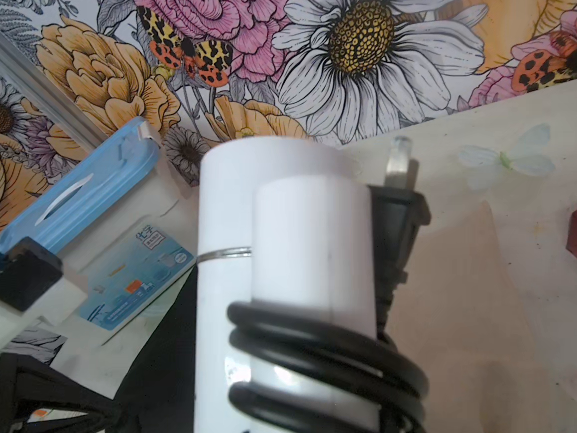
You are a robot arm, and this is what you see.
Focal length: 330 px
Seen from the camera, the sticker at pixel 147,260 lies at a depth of 21 in.
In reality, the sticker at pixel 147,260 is 4 in wide.
